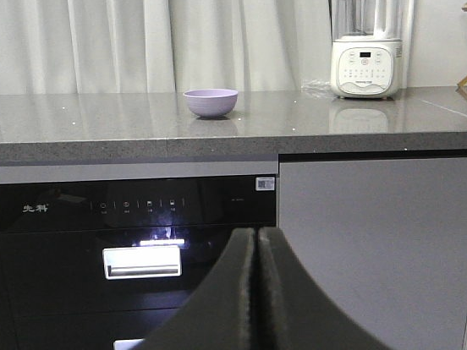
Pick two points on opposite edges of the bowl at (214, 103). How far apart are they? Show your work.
Actual span ≈ 11.0 cm
Endpoints: (187, 103), (234, 103)
Apparent span = 234 - 187 = 47 px
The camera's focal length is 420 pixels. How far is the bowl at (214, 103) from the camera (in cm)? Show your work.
Depth = focal length · actual span / apparent span = 420 · 11.0 / 47 = 98.3 cm
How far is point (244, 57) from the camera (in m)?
1.439
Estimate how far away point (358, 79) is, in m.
1.202
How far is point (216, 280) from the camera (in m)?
0.088
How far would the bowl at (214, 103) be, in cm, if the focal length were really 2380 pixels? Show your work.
Depth = focal length · actual span / apparent span = 2380 · 11.0 / 47 = 557.0 cm
